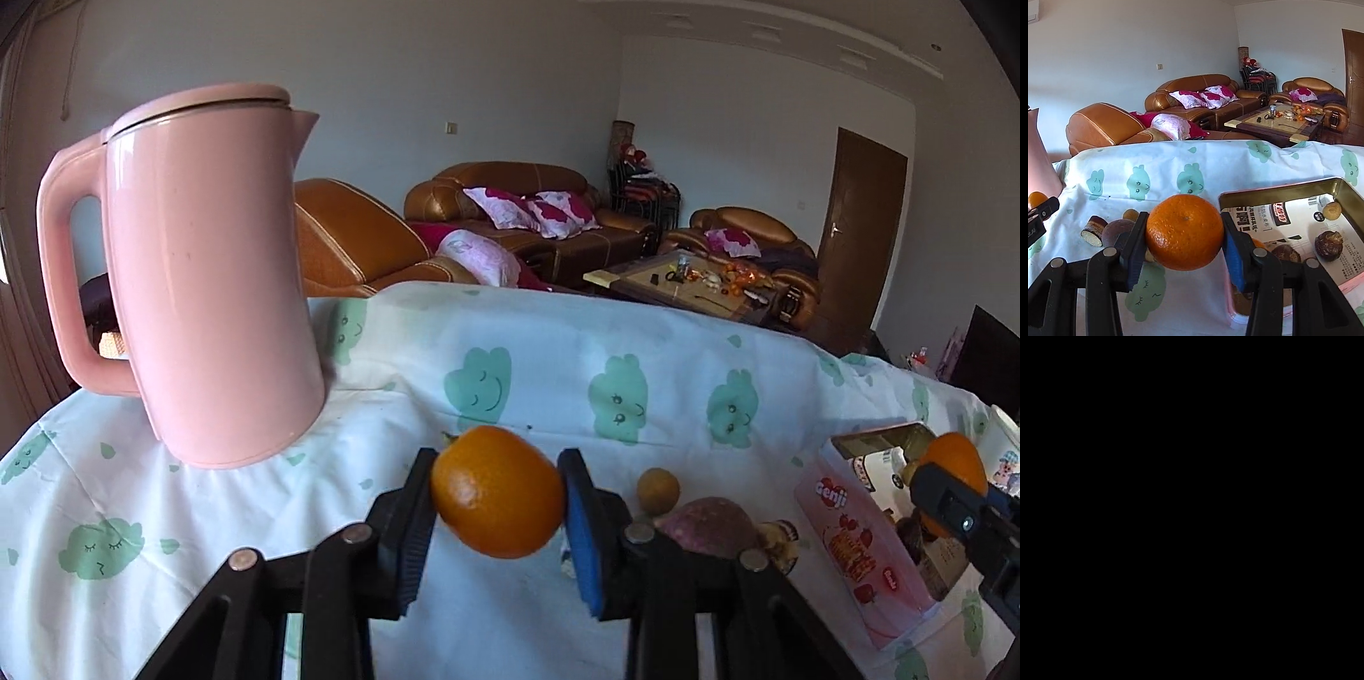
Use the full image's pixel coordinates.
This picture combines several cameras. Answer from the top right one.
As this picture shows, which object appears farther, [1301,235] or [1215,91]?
[1215,91]

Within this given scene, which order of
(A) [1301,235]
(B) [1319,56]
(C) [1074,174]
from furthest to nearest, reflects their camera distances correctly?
(B) [1319,56], (C) [1074,174], (A) [1301,235]

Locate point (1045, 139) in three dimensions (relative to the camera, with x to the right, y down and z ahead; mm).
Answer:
(-1767, -350, 1618)

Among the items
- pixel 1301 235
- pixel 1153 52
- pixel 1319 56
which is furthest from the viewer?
pixel 1319 56

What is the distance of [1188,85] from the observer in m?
2.709

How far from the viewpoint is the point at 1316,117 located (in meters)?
1.738

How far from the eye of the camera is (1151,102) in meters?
2.443

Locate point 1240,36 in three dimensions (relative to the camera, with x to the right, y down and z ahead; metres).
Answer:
(1.187, -3.289, 3.661)

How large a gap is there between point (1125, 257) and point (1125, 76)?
2650mm

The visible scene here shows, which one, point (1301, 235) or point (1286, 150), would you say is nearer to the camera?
point (1301, 235)

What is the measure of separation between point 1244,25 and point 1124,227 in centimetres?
500.8

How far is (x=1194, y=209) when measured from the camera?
0.101 m

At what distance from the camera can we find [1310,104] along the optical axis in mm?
2533

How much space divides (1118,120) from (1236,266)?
48.85 inches

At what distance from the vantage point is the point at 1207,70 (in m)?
3.259

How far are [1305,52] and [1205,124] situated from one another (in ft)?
10.259

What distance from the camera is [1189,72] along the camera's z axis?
296.5cm

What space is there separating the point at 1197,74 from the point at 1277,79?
1.971 m

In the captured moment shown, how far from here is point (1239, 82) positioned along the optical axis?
13.118ft

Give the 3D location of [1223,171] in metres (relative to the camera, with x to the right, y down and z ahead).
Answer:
(0.043, 0.005, 0.281)

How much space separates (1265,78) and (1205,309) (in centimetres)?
411.3

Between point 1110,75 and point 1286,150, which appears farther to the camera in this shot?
point 1110,75

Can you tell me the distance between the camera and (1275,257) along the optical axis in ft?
0.235
